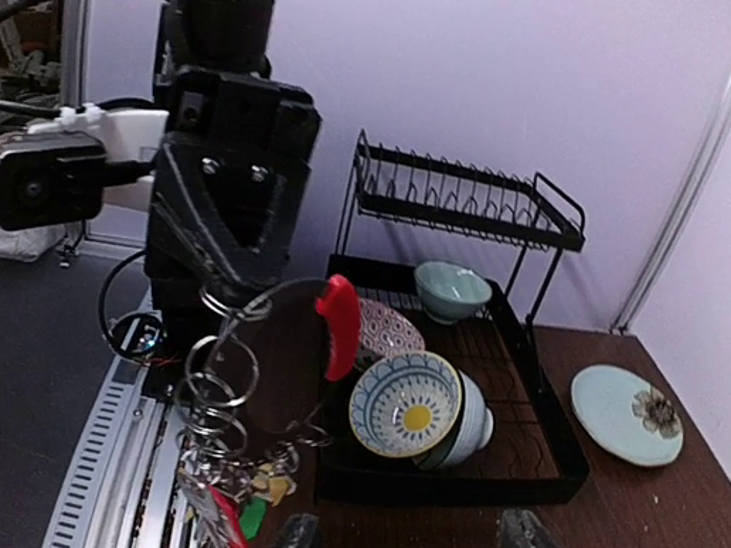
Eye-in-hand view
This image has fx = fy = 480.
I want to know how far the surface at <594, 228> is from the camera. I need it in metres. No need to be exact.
0.76
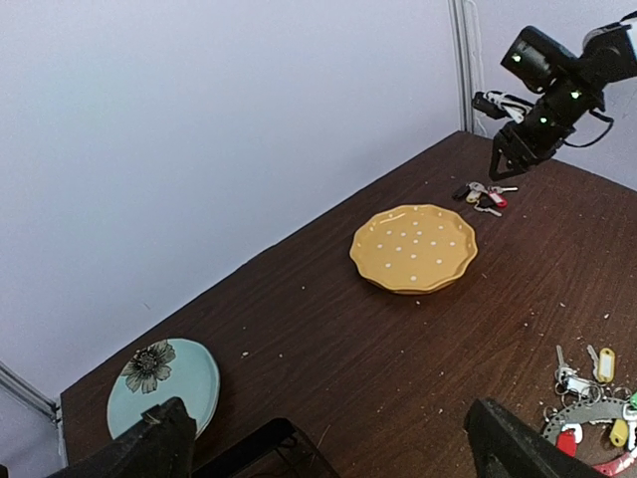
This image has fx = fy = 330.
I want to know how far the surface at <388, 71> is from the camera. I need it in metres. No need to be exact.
0.62
